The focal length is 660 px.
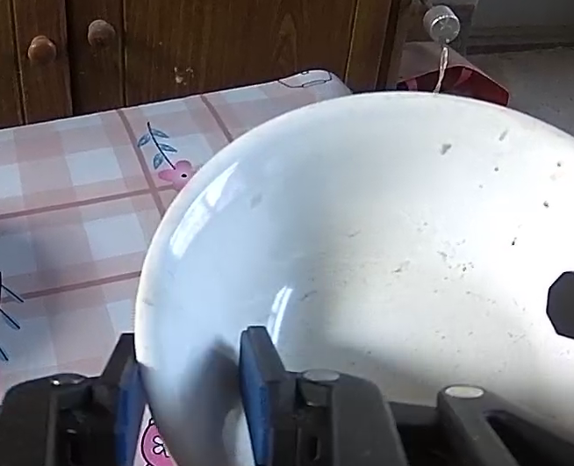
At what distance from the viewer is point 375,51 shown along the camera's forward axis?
0.766 metres

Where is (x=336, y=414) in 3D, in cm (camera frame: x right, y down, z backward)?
(0.8, 2.6, -9.2)

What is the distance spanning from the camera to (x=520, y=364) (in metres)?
0.183

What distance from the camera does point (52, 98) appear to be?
626 mm

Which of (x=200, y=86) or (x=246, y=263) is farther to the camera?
(x=200, y=86)

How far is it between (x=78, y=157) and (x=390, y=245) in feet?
0.975

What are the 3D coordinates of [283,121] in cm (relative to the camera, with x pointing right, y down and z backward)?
(-0.1, -3.2, -18.6)

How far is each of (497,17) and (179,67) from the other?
1.327 m

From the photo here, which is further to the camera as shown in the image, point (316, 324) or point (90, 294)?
point (90, 294)

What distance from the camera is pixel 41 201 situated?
399 millimetres

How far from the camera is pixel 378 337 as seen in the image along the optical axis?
19.3cm

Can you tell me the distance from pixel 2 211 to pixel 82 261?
7.0 cm

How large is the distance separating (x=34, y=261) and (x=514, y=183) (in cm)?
27.8

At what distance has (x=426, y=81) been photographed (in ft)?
3.398

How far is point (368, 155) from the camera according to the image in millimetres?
196

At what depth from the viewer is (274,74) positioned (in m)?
0.725

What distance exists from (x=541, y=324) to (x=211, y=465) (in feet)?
0.351

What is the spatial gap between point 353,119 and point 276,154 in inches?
1.07

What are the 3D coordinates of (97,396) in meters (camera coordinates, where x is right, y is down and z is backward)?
(-0.031, 0.028, -0.105)

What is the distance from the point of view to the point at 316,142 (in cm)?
19.0

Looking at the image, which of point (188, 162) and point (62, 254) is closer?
point (62, 254)

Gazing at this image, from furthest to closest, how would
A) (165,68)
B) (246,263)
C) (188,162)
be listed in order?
1. (165,68)
2. (188,162)
3. (246,263)

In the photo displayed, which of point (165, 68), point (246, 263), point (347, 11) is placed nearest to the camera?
point (246, 263)
